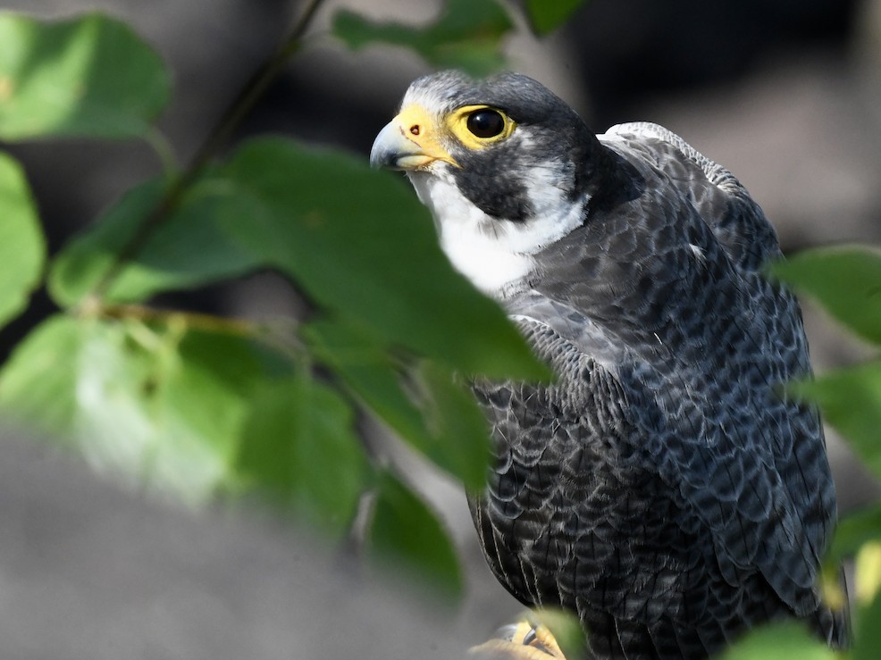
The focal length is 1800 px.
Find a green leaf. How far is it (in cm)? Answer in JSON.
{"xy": [366, 254], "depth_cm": 38.3}
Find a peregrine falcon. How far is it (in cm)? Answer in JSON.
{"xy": [633, 385], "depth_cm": 75.0}
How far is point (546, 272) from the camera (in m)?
0.772
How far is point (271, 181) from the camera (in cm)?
38.5
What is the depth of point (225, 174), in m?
0.388
